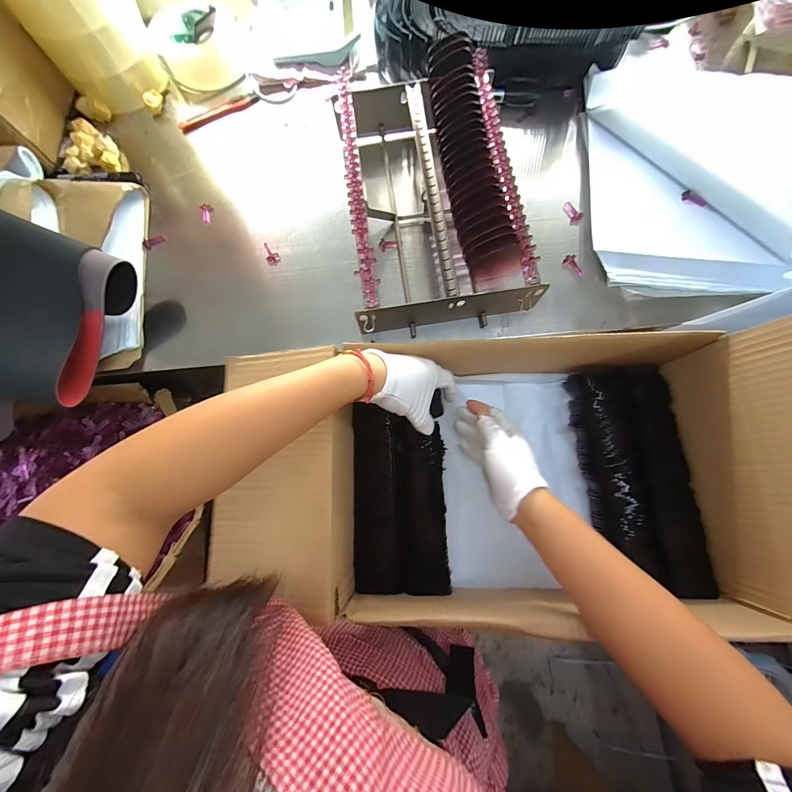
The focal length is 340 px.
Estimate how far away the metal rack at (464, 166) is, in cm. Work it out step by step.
Opposite edges: (443, 38), (514, 313)
Real span ≈ 33.8 cm
Span in the image = sqrt((514 - 443)^2 + (313 - 38)^2) = 284 px
Distance from the camera = focal length * real span / span in the image = 340 * 33.8 / 284 = 40.5 cm
